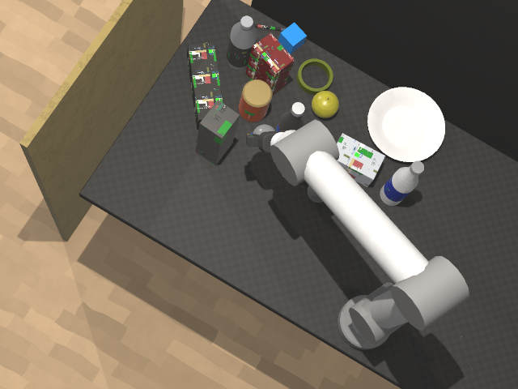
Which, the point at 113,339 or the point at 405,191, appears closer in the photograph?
the point at 405,191

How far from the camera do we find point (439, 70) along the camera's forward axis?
8.894ft

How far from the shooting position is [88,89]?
211.2 cm

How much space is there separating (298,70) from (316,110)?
14.0 cm

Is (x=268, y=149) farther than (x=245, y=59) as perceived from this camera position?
No

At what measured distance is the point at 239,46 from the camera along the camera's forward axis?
211.7 centimetres

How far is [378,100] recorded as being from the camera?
7.367ft

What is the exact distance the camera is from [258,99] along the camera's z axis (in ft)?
6.93

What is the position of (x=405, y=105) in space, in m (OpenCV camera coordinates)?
(0.388, -0.234, 2.270)

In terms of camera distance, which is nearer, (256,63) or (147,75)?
(256,63)

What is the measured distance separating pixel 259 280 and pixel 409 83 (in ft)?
3.58

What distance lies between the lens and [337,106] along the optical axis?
2199 mm

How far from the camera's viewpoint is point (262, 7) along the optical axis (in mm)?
2950

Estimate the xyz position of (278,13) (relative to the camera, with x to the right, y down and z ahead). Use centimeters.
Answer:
(6.8, -61.6, 292.6)

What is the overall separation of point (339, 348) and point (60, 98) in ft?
2.90

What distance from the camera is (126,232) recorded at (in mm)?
2859

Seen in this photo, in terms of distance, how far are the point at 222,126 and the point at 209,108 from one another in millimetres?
166
